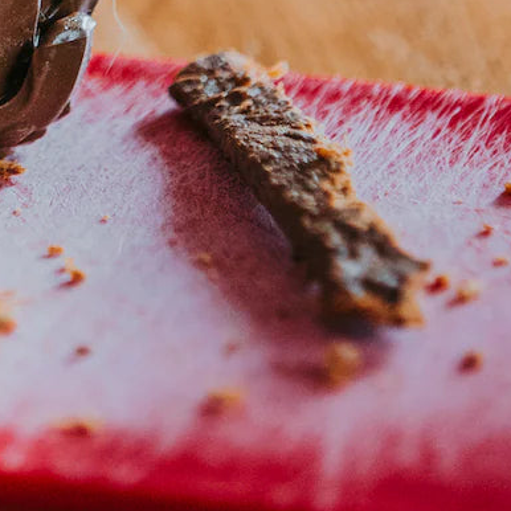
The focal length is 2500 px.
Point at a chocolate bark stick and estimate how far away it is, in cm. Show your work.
Pixel: (302, 188)
Opposite edges: (200, 58), (408, 325)
Size in the image = sqrt((408 - 200)**2 + (325 - 58)**2) = 338 px
Actual size ~ 6.0 cm
Depth = focal length * actual size / size in the image = 2500 * 6.0 / 338 = 44.4 cm
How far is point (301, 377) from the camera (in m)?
0.402
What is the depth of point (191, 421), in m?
0.396
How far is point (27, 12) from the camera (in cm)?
44.4
